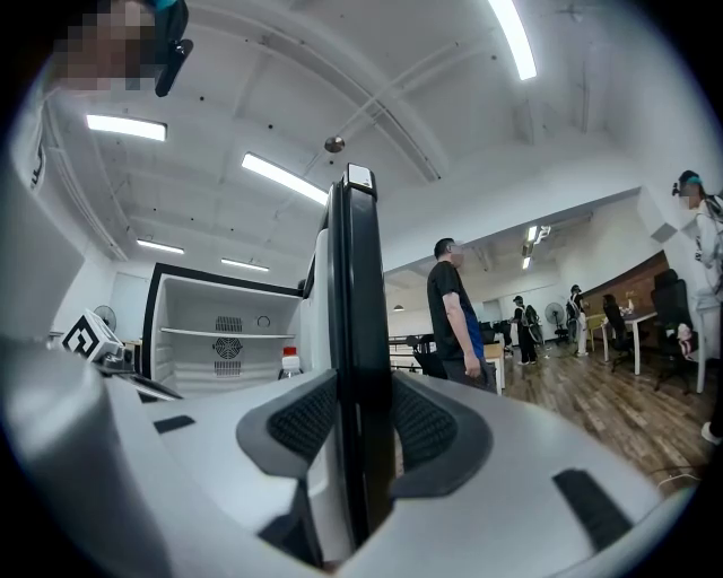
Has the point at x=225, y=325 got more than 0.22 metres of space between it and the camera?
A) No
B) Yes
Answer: B) Yes
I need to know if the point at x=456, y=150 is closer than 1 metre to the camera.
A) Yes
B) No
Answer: B) No
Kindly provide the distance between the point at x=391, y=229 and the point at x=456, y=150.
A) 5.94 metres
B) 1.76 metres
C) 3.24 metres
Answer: B) 1.76 metres
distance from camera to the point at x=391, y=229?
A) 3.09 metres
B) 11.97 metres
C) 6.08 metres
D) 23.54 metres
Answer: A) 3.09 metres
